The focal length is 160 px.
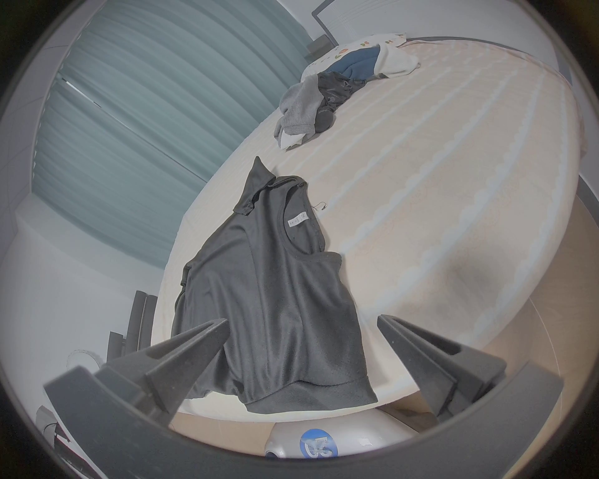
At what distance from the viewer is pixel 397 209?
0.164 m

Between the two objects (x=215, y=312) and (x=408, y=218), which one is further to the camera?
(x=215, y=312)

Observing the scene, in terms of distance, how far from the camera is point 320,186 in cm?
26.4

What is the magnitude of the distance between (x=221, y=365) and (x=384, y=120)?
52.2 centimetres

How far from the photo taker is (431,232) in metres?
0.130

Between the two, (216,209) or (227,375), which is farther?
(216,209)

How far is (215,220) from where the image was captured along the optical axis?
0.535m

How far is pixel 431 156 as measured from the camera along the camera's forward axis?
0.514 ft

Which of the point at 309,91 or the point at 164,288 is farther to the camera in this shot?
the point at 164,288

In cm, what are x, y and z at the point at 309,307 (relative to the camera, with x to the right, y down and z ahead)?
(1.2, 7.5, 17.1)

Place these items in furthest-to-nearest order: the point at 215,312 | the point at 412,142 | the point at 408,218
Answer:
the point at 215,312 > the point at 412,142 > the point at 408,218

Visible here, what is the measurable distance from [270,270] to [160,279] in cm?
271.3

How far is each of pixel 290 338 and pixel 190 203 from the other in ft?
6.262

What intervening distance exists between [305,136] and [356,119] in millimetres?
130

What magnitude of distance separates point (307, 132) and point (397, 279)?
0.360m

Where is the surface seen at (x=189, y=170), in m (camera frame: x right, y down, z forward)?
(-1.084, -0.688, 1.329)

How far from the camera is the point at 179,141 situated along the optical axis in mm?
1116

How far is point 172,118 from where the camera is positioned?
0.955 m

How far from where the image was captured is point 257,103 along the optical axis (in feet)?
3.724

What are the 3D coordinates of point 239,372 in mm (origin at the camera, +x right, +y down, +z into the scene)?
(-87, 194, 186)

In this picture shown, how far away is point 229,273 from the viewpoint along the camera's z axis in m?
0.315

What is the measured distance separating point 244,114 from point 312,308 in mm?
1630

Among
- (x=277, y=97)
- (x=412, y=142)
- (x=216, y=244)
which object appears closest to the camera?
(x=412, y=142)
